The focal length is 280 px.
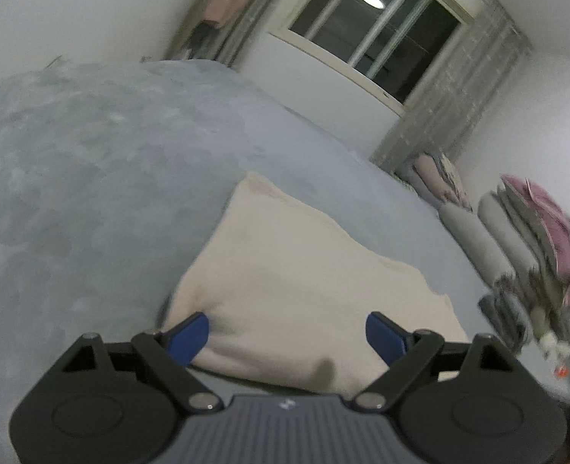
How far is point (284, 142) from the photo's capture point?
24.86 inches

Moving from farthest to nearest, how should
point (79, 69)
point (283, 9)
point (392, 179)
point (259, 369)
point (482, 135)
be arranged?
point (482, 135), point (283, 9), point (392, 179), point (79, 69), point (259, 369)

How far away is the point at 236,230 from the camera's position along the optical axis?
23.0 centimetres

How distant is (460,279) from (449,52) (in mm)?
2407

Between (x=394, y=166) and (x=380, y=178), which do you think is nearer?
(x=380, y=178)

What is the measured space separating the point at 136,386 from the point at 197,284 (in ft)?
0.340

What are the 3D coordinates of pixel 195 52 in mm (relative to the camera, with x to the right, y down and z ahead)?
(-710, -1432, 1826)

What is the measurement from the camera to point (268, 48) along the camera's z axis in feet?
6.522

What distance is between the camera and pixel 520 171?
1.613 metres

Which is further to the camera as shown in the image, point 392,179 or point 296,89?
point 296,89

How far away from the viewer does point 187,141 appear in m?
0.340

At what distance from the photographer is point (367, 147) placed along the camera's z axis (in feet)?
7.989

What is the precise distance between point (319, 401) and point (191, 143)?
1.157ft

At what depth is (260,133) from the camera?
58.1cm

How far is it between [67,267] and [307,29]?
2633 millimetres

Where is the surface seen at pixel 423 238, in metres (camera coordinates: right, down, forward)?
(0.375, 0.014, 0.699)

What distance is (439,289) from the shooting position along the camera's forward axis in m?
0.465

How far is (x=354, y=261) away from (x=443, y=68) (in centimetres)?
254.0

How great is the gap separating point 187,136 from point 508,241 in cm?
121.2

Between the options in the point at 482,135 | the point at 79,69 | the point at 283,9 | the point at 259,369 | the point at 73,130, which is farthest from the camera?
the point at 482,135

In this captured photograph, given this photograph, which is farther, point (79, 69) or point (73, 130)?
point (79, 69)

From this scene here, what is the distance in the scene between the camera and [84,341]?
0.075 meters

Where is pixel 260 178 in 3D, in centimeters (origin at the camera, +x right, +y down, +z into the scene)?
(-2.8, -6.1, 31.8)
